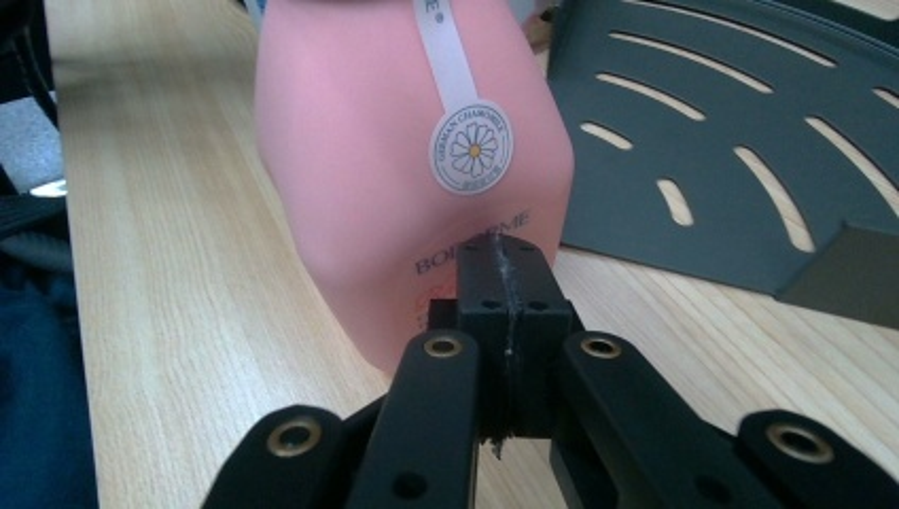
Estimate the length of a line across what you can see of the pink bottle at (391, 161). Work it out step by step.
Actual size ~ 6.3 cm
Edge pixels: (284, 203), (553, 100)
Size in the image = sqrt((553 - 284)**2 + (203 - 100)**2) = 288 px
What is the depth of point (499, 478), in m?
0.126
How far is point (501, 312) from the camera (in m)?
0.077
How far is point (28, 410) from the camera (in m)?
0.167
